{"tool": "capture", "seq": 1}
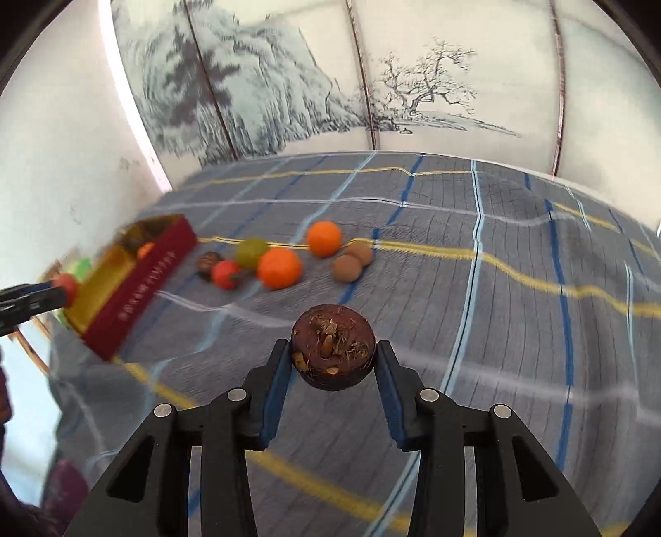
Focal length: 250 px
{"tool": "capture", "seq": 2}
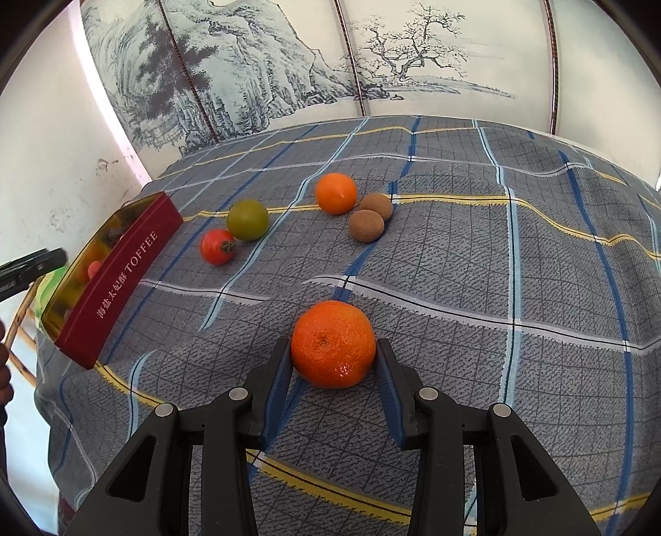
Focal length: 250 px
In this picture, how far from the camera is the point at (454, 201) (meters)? 0.183 m.
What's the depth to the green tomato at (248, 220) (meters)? 0.199 m.
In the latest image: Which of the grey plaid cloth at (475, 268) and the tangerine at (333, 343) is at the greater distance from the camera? The grey plaid cloth.
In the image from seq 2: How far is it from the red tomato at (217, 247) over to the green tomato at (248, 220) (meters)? 0.034 m.
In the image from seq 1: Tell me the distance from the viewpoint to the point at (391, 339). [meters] 0.182 m.
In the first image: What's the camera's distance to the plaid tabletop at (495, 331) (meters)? 0.164 m.
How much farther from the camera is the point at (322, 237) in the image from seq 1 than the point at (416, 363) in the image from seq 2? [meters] 0.128 m.
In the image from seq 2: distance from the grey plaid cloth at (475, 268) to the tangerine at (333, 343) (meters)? 0.106 m.
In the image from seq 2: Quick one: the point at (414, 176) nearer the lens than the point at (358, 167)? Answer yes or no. Yes.
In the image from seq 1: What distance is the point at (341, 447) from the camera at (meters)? 0.133 m.
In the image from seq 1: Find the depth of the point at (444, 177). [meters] 0.355 m.
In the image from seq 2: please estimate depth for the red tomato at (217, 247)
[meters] 0.192 m.
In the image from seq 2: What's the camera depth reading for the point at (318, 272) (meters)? 0.175 m.
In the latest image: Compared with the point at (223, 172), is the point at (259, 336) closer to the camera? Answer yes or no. Yes.
